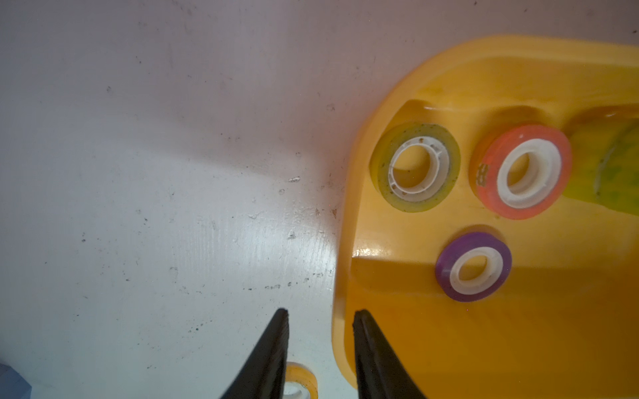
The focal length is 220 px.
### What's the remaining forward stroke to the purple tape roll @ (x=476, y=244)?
about 2.6 in

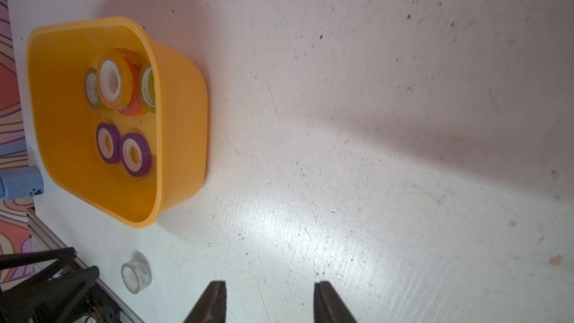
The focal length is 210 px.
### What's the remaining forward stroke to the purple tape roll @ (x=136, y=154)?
about 7.9 in

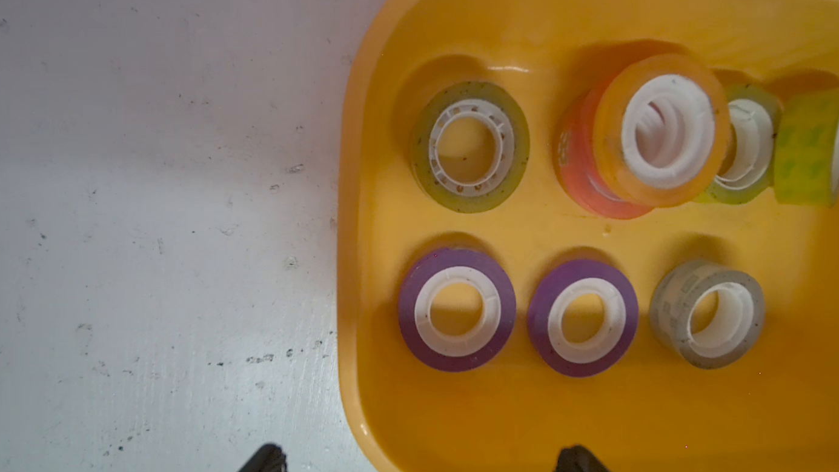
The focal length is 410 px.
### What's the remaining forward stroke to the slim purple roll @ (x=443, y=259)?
about 3.7 in

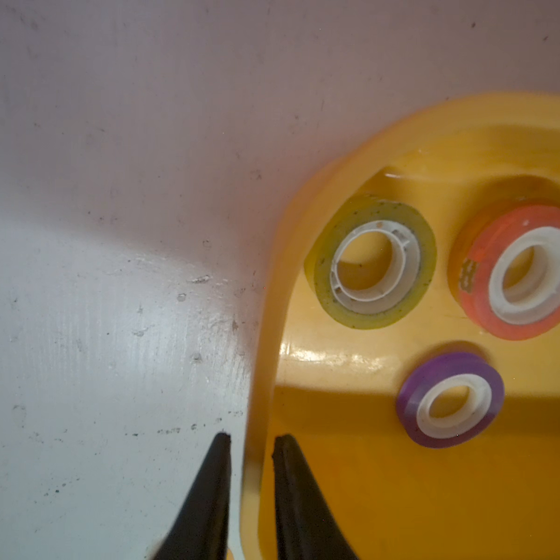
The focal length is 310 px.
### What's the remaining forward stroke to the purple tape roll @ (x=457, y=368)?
about 2.3 in

